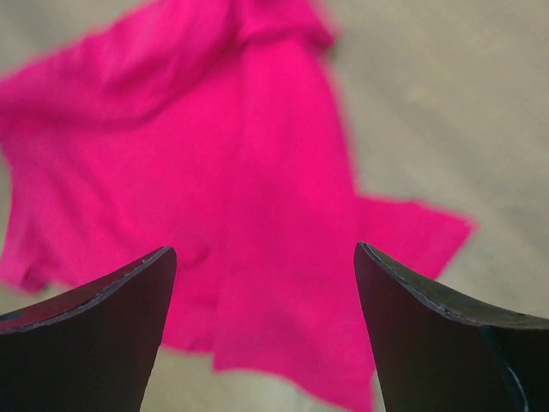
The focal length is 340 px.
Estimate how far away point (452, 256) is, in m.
0.315
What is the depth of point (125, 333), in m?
0.099
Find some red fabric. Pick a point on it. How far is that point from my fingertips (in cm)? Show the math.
Where the fingertips would meet: pixel (264, 252), depth ~ 14.9 cm
Red fabric: pixel (182, 129), depth ~ 34.0 cm
Ahead = object depth - fingertip depth = 34.0 - 14.9 = 19.1 cm
Right of the fingertips ~ -8.9 cm
Down from the fingertips ~ -9.9 cm
Distance = sqrt(ahead**2 + right**2 + down**2) = sqrt(19.1**2 + (-8.9)**2 + (-9.9)**2) = 23.3 cm
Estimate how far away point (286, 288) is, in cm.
32.5
